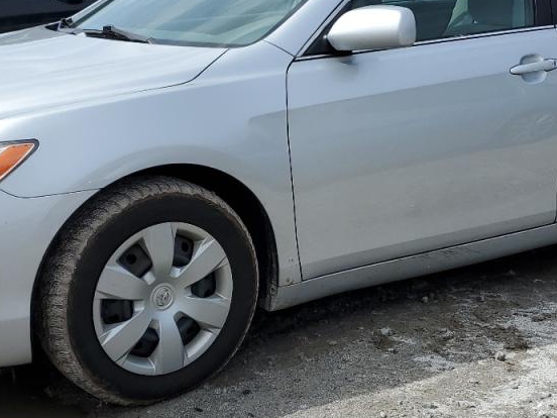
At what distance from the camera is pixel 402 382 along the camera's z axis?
145 inches

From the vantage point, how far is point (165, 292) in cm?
342

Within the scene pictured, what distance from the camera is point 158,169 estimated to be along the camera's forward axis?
3405 millimetres

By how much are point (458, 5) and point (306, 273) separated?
1247 millimetres

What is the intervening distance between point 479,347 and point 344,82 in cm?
112

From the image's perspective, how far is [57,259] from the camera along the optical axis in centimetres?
323

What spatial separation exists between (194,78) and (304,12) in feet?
1.74

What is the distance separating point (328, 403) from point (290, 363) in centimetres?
37

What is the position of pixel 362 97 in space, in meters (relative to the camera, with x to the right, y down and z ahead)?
(0.30, -0.39, 3.73)

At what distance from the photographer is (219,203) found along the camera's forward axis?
346 centimetres

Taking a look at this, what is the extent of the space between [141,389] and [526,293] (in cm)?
192

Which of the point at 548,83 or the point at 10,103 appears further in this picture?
the point at 548,83

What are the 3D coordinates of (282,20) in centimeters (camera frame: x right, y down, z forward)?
(1, -67, 376)

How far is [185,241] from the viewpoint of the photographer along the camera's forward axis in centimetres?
346

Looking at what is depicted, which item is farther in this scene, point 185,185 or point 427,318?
point 427,318

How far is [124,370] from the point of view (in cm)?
339

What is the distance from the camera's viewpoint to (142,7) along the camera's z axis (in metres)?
4.36

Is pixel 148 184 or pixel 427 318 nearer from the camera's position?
pixel 148 184

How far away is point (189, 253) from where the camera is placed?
3471 mm

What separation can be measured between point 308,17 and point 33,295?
1366 mm

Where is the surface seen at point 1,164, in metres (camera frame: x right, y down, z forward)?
(-0.81, -0.13, 3.11)
